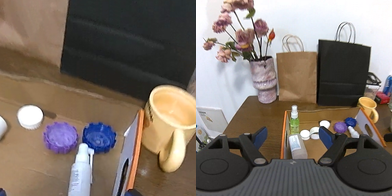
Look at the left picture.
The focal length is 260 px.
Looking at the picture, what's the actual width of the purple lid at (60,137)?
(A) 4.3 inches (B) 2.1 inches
B
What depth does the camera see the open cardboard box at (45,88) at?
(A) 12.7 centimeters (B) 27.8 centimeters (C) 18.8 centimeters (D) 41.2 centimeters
D
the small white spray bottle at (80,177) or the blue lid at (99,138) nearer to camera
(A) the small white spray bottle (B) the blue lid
A
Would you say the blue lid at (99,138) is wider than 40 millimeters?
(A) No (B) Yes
B
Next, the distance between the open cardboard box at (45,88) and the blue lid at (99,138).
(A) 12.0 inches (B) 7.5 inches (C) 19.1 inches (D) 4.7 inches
D
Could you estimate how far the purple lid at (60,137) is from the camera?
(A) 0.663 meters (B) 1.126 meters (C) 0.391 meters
C
